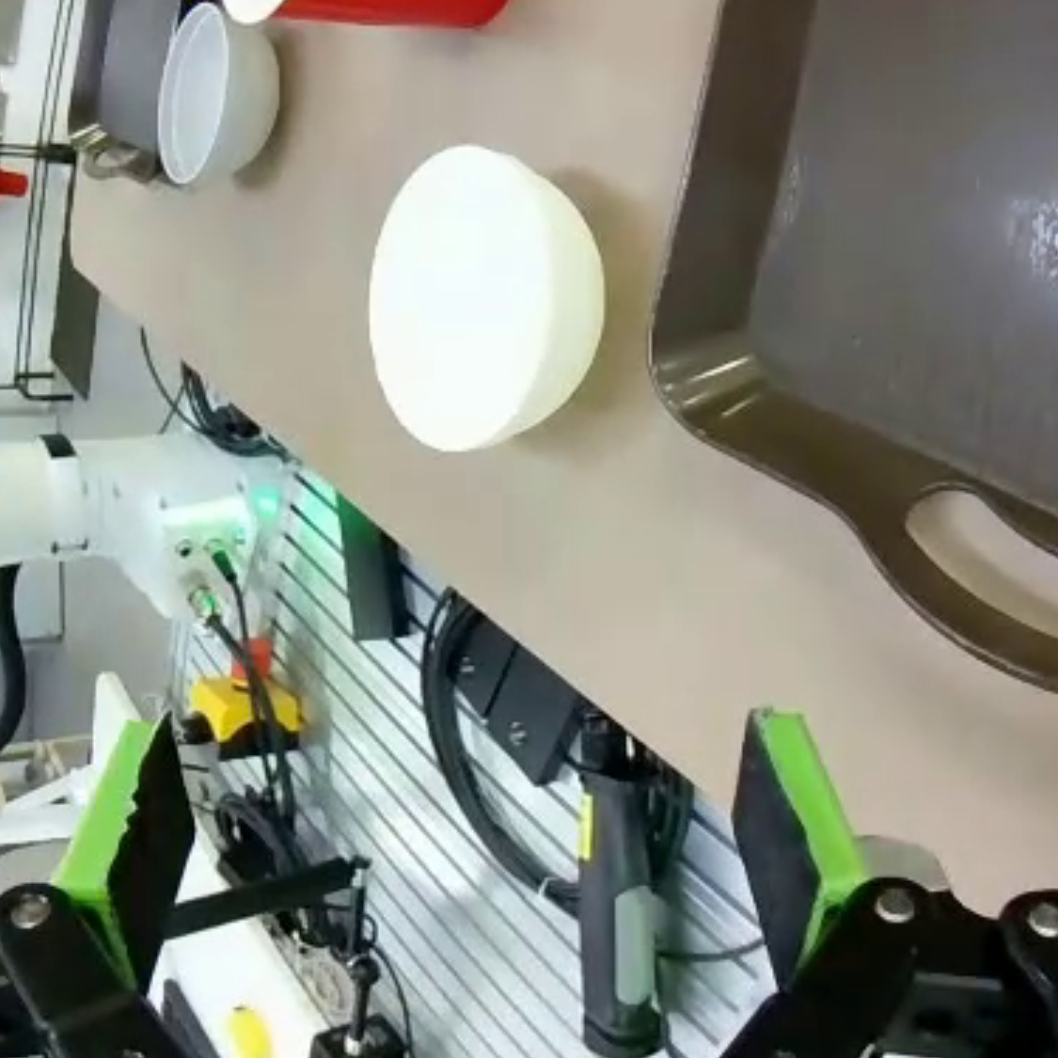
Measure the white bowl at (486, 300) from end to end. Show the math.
Real size ≈ 10.8 cm
Edge pixels: (488, 148), (488, 447)
Size in pixels = 447 - 148 = 299 px
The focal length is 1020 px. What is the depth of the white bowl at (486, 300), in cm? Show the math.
Depth = focal length · real size / size in pixels = 1020 · 10.8 / 299 = 36.8 cm
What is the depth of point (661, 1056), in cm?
54.3
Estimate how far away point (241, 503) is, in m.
0.951
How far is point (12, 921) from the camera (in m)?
0.087
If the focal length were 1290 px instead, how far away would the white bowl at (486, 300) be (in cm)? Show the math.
Depth = focal length · real size / size in pixels = 1290 · 10.8 / 299 = 46.6 cm
